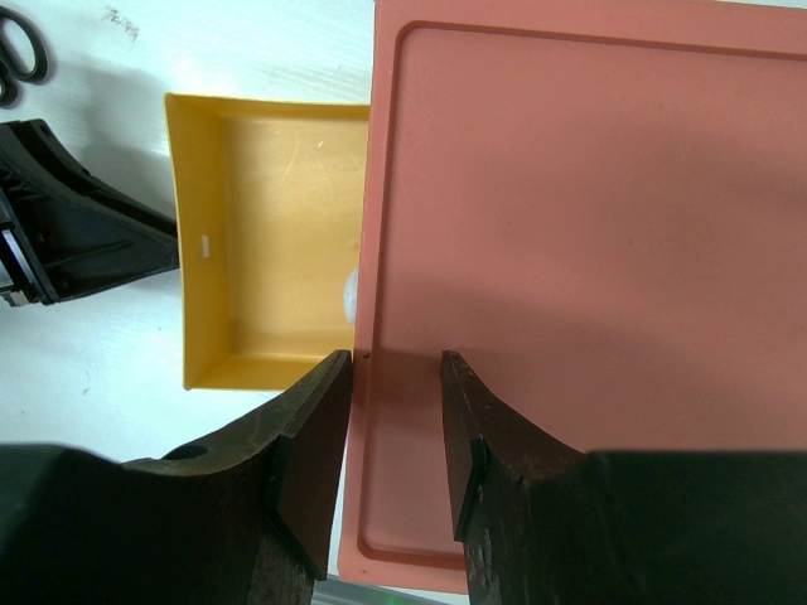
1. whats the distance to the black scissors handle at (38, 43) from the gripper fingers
36.5 centimeters
